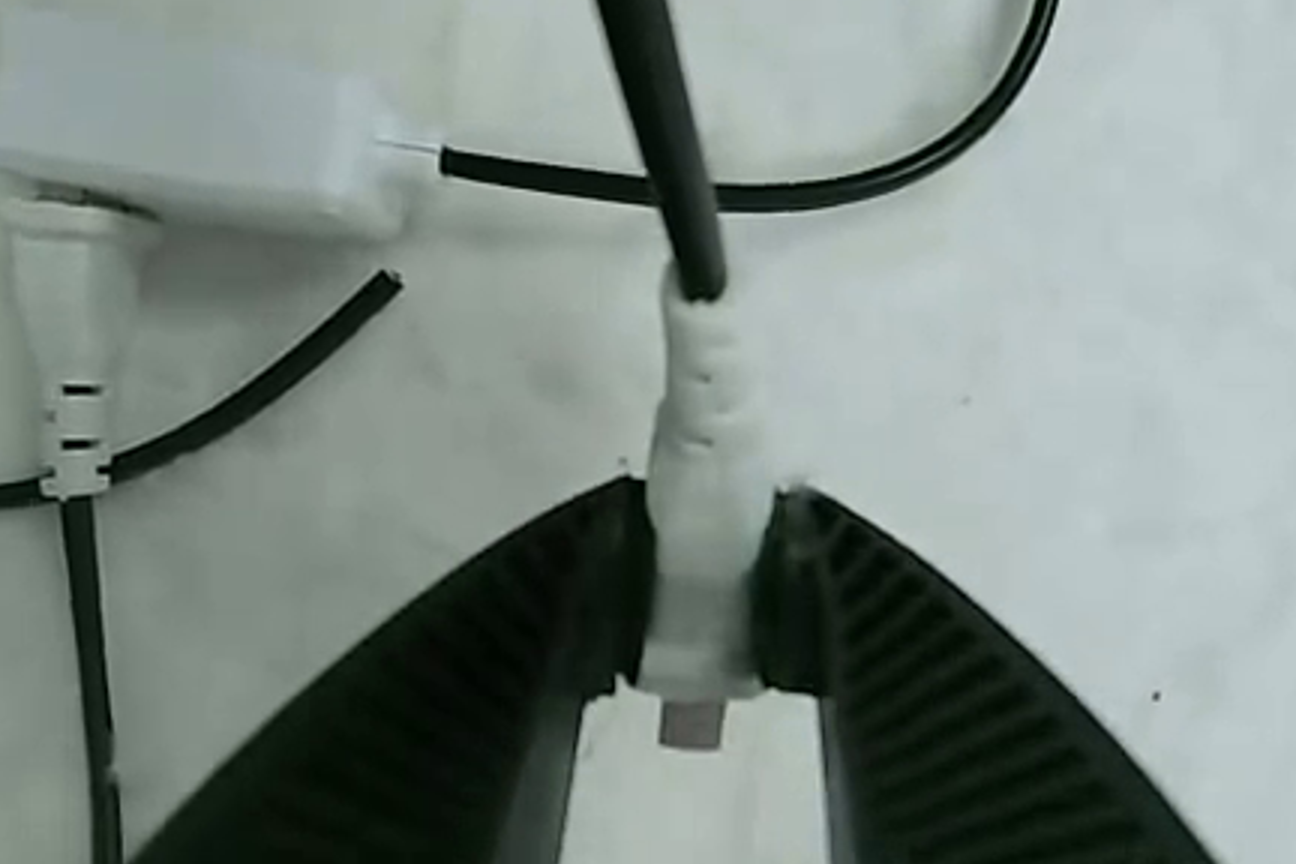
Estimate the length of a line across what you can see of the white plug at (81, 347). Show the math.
True size ≈ 3.9 cm
Edge pixels: (81, 205), (81, 496)
Size in the image = 496 − 205 = 291 px
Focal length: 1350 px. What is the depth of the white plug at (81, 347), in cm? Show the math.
Depth = focal length × true size / size in the image = 1350 × 3.9 / 291 = 18.1 cm
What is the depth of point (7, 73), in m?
0.166
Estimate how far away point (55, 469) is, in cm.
18.0
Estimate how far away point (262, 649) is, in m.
0.182
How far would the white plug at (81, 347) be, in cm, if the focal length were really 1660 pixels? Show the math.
Depth = focal length × true size / size in the image = 1660 × 3.9 / 291 = 22.2 cm
